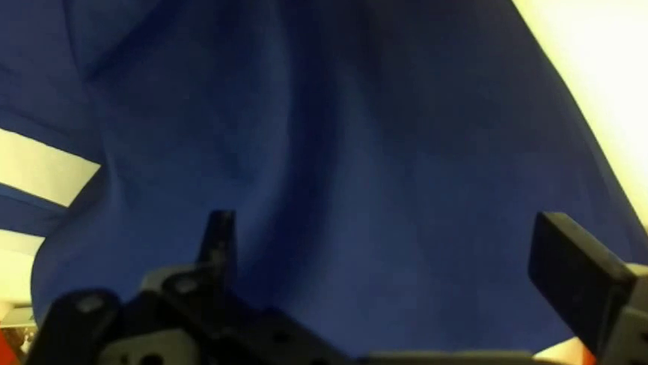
**Question:** Give me the range from the camera to point 187,156. Report lengths in cm. Just the number.
**Answer:** 19.0

**Question:** what is distance between point 329,99 and point 102,249
Report lengths in cm. Just the number.
**Answer:** 10.4

**Question:** Which object lies further away from the lens, point 249,111 or point 555,264?
**Answer:** point 249,111

**Question:** Give the depth of point 248,155 relative to the camera. Report lengths in cm. Just the number.
**Answer:** 19.3

**Question:** Estimate how far from the lens point 355,343 is. Report lengths in cm. Just the number.
**Answer:** 21.7

**Question:** what is distance of point 102,249 to the camera
Report lengths in cm. Just the number.
**Answer:** 20.4

**Question:** Work out how far point 329,99 is from the camera's viewpoint. Report lengths in cm. Just the number.
**Answer:** 18.8

